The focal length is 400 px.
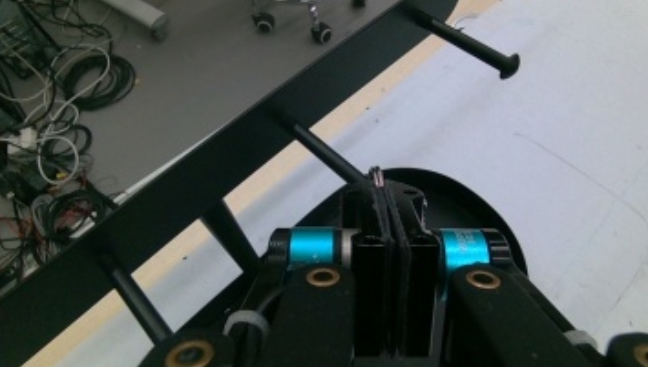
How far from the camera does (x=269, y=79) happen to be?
126.0cm

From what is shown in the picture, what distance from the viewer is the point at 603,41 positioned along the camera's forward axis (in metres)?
0.378

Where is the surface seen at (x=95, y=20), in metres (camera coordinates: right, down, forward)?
(-0.807, -0.574, 1.443)

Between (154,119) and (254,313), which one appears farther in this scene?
(154,119)

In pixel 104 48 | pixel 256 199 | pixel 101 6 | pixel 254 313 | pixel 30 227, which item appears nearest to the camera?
pixel 254 313

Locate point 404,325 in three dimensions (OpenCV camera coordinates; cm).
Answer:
(1.8, 3.1, 8.5)

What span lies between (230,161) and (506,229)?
218 mm

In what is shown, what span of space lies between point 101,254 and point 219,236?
2.58 inches

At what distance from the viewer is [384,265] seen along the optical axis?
3.29 inches

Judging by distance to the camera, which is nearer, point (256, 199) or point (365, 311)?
point (365, 311)

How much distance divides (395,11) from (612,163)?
281mm

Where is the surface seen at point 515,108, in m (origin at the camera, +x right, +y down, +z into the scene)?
(0.171, -0.067, 0.347)

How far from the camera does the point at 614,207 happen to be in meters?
0.297

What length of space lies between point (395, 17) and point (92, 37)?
5.161 feet

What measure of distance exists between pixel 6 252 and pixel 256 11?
3.335ft

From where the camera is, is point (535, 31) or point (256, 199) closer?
point (256, 199)

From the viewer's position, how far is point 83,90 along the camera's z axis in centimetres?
129.3

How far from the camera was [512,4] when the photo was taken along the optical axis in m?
0.409

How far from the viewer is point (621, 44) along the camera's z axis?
0.374 metres

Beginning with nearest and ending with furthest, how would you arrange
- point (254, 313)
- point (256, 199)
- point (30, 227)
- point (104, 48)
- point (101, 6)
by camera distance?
1. point (254, 313)
2. point (256, 199)
3. point (30, 227)
4. point (104, 48)
5. point (101, 6)

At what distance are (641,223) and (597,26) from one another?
214 millimetres

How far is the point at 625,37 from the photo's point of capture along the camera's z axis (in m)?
0.378

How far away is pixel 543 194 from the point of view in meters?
0.307
